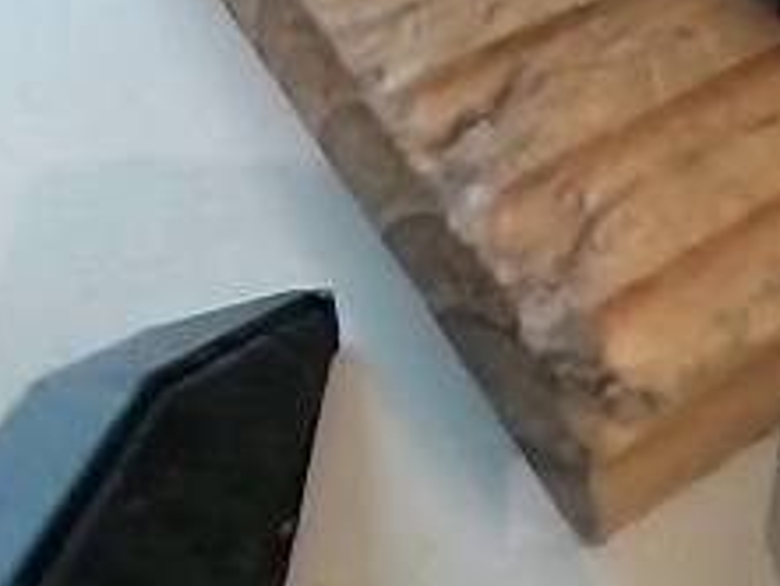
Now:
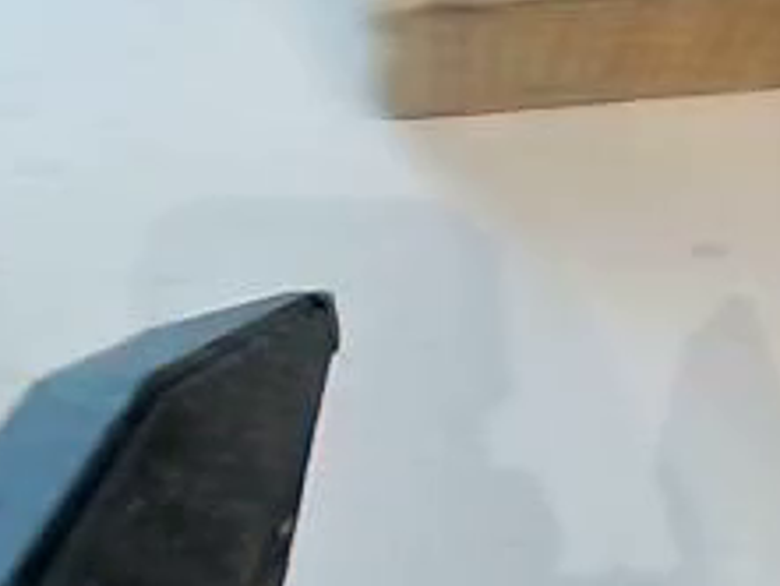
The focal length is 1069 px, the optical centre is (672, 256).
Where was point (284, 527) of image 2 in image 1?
on the gripper
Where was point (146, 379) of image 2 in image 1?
on the gripper
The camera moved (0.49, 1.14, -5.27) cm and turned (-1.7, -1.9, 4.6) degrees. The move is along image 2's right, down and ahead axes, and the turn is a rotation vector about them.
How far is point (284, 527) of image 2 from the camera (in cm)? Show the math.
In image 1: it moves with the camera, so can't triangulate
Estimated depth ≈ 9.2 cm
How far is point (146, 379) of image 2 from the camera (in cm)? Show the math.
In image 1: it moves with the camera, so can't triangulate
Estimated depth ≈ 7.2 cm
